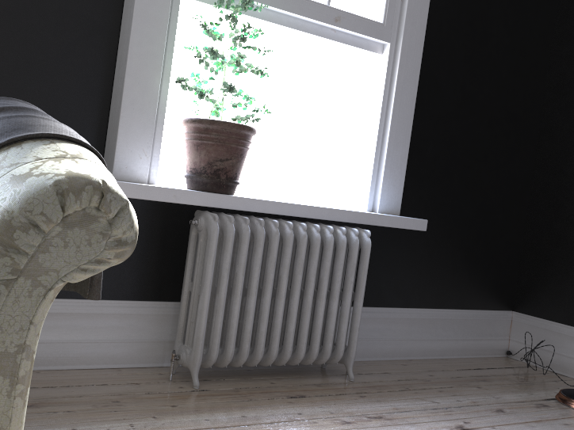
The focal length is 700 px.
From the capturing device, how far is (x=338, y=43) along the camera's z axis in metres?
3.99

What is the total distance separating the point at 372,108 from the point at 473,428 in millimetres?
1868

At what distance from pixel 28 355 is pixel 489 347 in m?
4.10

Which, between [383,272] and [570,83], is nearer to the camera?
[383,272]

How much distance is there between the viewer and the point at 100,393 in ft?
9.75

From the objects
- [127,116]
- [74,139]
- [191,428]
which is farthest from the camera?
[127,116]

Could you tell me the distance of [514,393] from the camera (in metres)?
4.09

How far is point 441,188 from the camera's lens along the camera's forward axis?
465 centimetres

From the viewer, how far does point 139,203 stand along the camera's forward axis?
3.42 m

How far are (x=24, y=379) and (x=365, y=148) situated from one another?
2.99 m

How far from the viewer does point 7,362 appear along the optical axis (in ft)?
4.84

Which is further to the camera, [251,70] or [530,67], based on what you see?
[530,67]

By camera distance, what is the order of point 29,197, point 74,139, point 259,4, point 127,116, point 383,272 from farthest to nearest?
point 383,272, point 259,4, point 127,116, point 74,139, point 29,197

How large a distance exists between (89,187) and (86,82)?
1.83m

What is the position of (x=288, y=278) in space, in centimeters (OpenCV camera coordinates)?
(1, 33, 363)

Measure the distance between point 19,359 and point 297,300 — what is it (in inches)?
85.4

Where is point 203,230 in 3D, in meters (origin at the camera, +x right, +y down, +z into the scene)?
(-0.39, 0.07, 3.30)

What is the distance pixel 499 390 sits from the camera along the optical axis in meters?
4.11

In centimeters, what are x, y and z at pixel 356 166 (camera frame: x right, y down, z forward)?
(43, -30, 439)

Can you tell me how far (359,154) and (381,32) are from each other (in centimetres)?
75

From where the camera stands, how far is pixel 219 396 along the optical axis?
3199 millimetres

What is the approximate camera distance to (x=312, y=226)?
364cm

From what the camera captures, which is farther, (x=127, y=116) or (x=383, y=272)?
(x=383, y=272)
